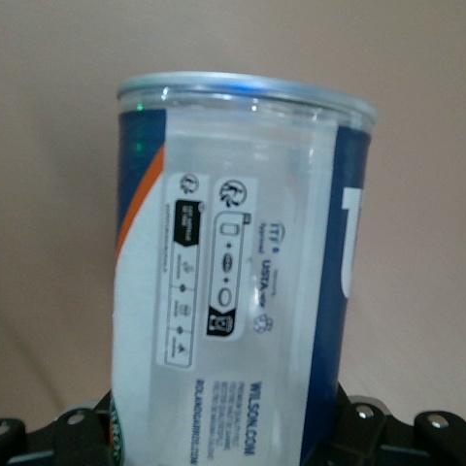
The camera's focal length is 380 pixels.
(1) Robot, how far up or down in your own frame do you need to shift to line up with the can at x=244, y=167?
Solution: Up by 8.4 cm
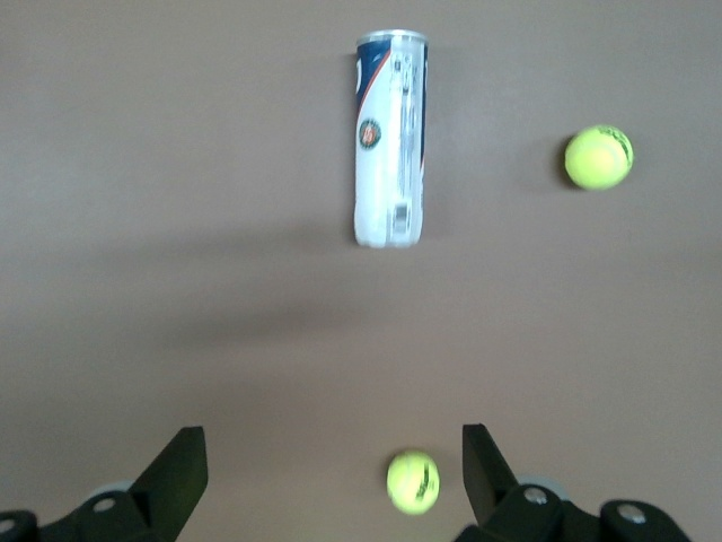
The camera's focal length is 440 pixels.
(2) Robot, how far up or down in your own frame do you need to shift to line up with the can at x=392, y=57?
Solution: Up by 23.6 cm
